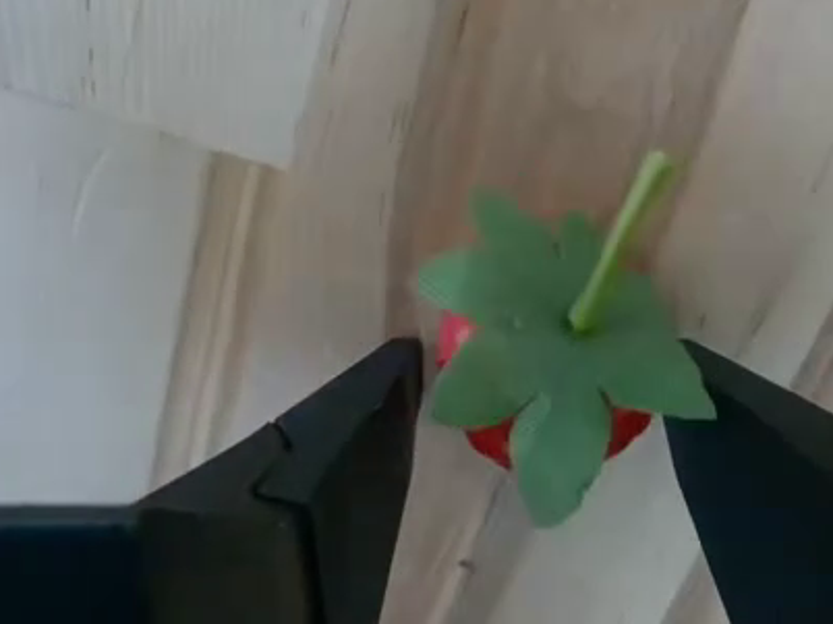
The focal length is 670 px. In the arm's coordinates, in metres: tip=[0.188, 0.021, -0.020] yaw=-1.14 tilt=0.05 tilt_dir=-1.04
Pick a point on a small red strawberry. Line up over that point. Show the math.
Small red strawberry: pixel (546, 376)
Going straight down, the gripper lands at: (552, 375)
Gap right in the image ≈ -0.004 m
Gap up in the image ≈ 0.012 m
Image right, in the arm's axes = (cos(yaw), sin(yaw)) = (cos(-1.14), sin(-1.14)) = (0.418, -0.909)
Image up, in the arm's axes = (-sin(yaw), cos(yaw)) = (0.909, 0.418)
Move = gap right × image right + gap up × image up = -0.004 × (0.418, -0.909) + 0.012 × (0.909, 0.418) = (0.009, 0.009) m
Target = tip + move = (0.188, 0.021) + (0.009, 0.009) = (0.197, 0.030) m
Length of the move = √(0.009² + 0.009²) = 0.013 m
Lined up to begin with (within 0.02 m)? 0.013 < 0.02, so yes
